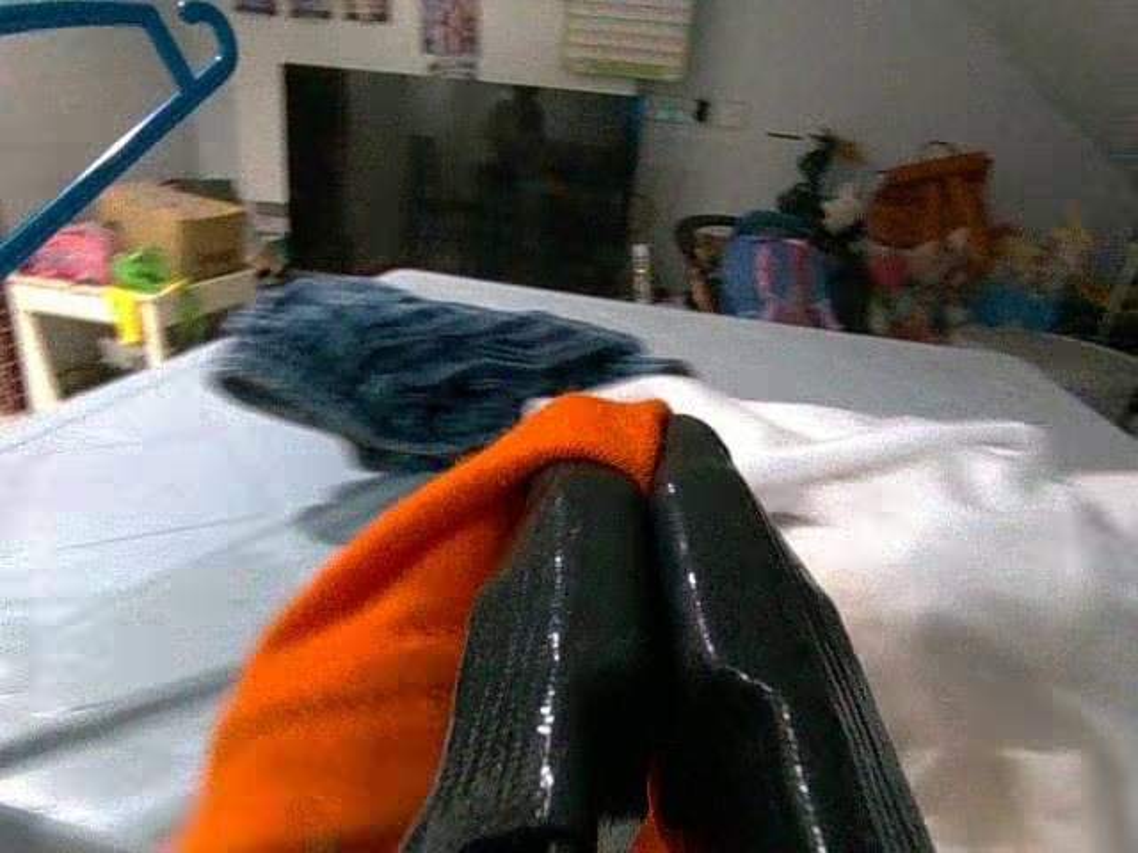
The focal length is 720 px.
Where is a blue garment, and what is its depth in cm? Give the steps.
Location: (420, 381)
Endpoints: (432, 468), (463, 305)
Apparent size = √((463 − 432)² + (468 − 305)²) = 166 px
Real size ≈ 9.4 cm
Distance = focal length × real size / apparent size = 720 × 9.4 / 166 = 40.8 cm
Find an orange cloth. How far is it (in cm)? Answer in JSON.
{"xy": [326, 756], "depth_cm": 8.5}
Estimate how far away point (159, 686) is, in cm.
24.7
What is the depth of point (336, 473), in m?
0.40
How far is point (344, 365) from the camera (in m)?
0.37
